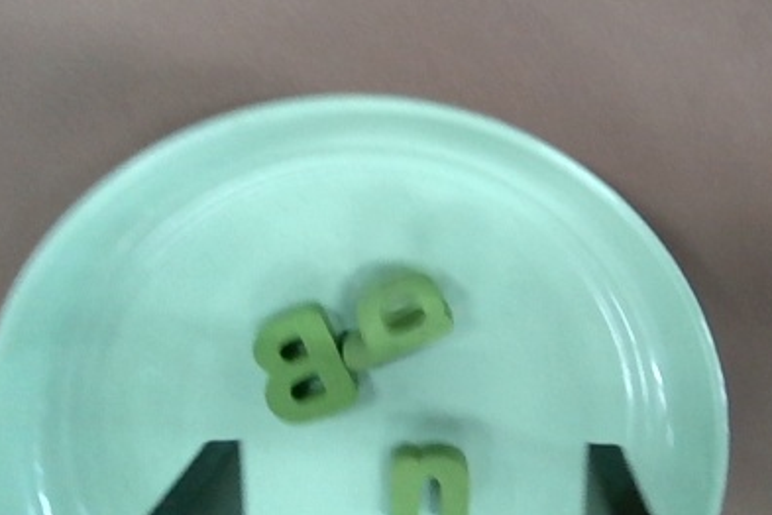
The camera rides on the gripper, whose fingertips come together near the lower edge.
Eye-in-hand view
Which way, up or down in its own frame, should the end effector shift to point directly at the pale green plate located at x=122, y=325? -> Up.
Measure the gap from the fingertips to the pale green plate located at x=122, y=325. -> Roughly 97mm.
